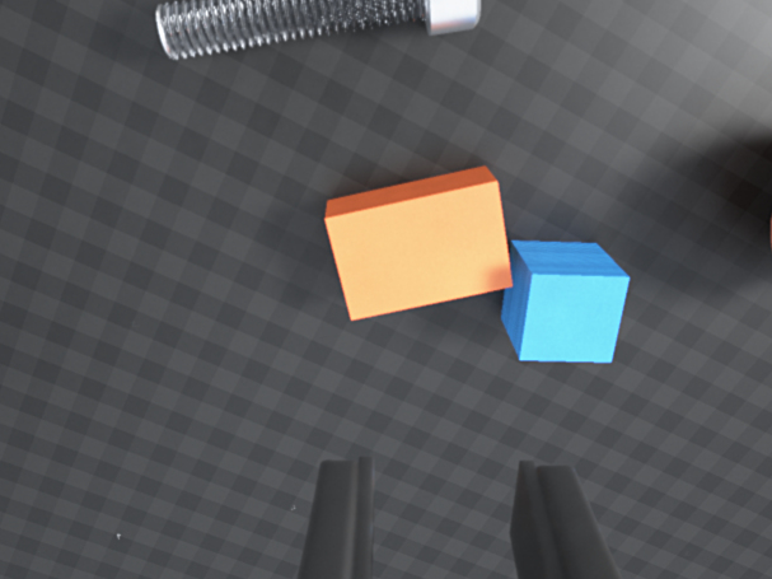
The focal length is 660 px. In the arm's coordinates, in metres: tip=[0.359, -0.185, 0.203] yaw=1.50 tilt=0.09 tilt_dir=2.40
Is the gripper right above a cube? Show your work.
Cube: pixel (564, 300)
Going straight down, the gripper lands at: (401, 255)
Gap right in the picture ≈ 0.052 m
Gap up in the picture ≈ -0.011 m
Picture right, in the arm's axes = (cos(yaw), sin(yaw)) = (cos(1.50), sin(1.50)) = (0.071, 0.997)
Picture up, in the arm's axes = (-sin(yaw), cos(yaw)) = (-0.997, 0.071)
Move = gap right * picture right + gap up * picture up = 0.052 * (0.071, 0.997) + (-0.011) * (-0.997, 0.071) = (0.015, 0.051) m
Target = tip + move = (0.359, -0.185) + (0.015, 0.051) = (0.374, -0.134) m
Distance to move = sqrt(0.015^2 + 0.051^2) = 0.053 m
Lined up (within 0.02 m)? 0.053 >= 0.02, so no
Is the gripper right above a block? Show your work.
Block: pixel (420, 242)
Going straight down, the gripper lands at: (401, 255)
Gap right in the picture ≈ 0.006 m
Gap up in the picture ≈ 0.004 m
Picture right, in the arm's axes = (cos(yaw), sin(yaw)) = (cos(1.50), sin(1.50)) = (0.071, 0.997)
Picture up, in the arm's axes = (-sin(yaw), cos(yaw)) = (-0.997, 0.071)
Move = gap right * picture right + gap up * picture up = 0.006 * (0.071, 0.997) + 0.004 * (-0.997, 0.071) = (-0.004, 0.006) m
Target = tip + move = (0.359, -0.185) + (-0.004, 0.006) = (0.355, -0.179) m
Distance to move = sqrt((-0.004)^2 + 0.006^2) = 0.007 m
Lined up (within 0.02 m)? 0.007 < 0.02, so yes
